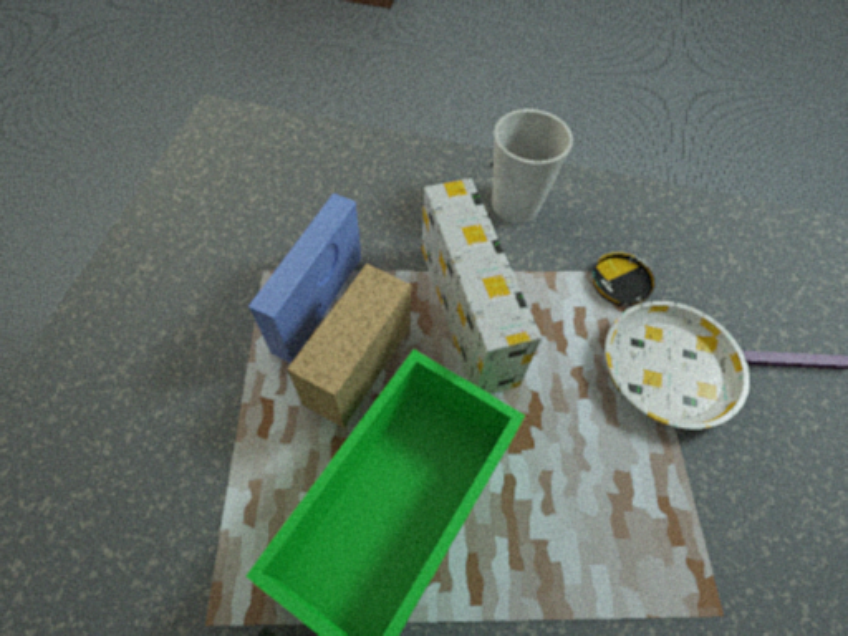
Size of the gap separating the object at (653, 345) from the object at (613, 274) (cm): 1
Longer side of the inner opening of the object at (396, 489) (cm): 20
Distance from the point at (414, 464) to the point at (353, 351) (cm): 12
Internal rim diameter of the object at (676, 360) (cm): 13
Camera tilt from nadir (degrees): 31
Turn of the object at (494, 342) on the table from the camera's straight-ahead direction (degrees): 19
